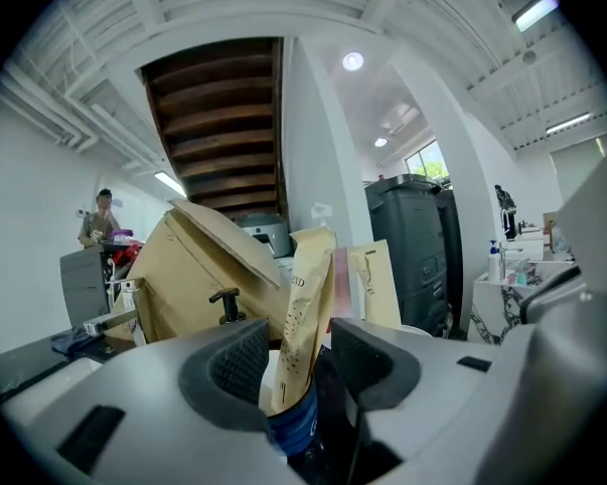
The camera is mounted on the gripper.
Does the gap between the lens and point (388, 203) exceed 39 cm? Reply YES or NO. YES.
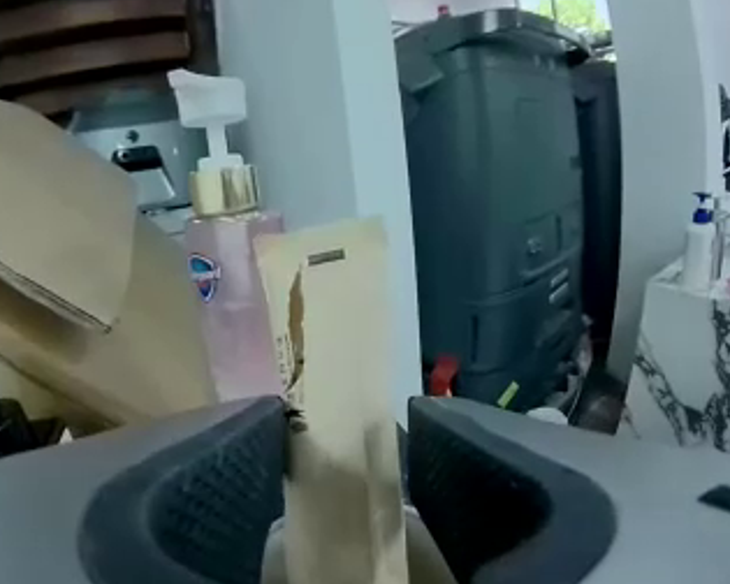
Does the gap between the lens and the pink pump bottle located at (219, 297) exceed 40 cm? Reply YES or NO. NO.
